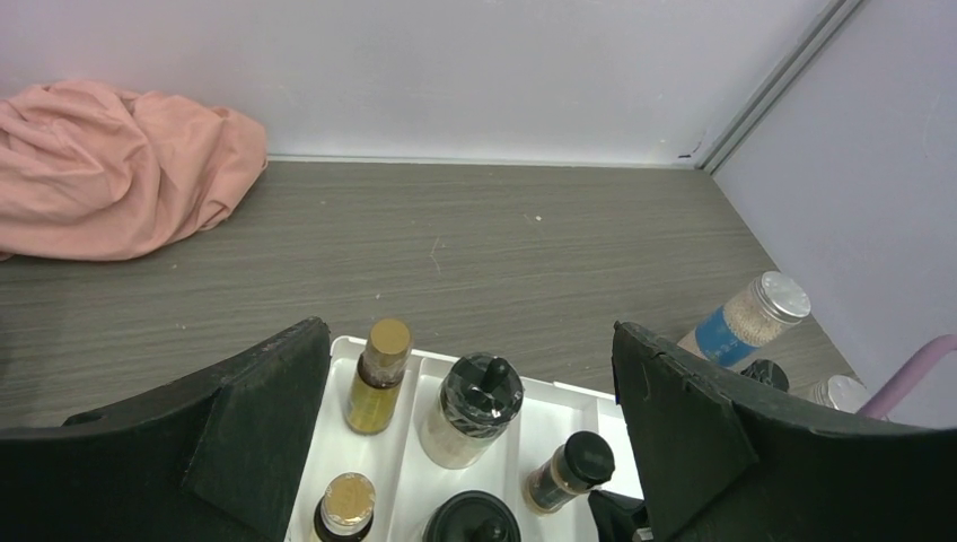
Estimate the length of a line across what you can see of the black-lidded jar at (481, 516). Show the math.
Actual size ≈ 5.4 cm
Edges: (431, 516), (512, 516)
Size in the image = 512 − 431 = 81 px
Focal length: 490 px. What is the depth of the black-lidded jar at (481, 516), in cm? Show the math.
Depth = focal length × actual size ÷ size in the image = 490 × 5.4 ÷ 81 = 32.7 cm
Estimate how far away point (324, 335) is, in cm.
14.6
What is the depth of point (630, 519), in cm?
32.7
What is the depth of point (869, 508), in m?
0.055
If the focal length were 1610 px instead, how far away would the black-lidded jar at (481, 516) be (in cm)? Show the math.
Depth = focal length × actual size ÷ size in the image = 1610 × 5.4 ÷ 81 = 107.3 cm
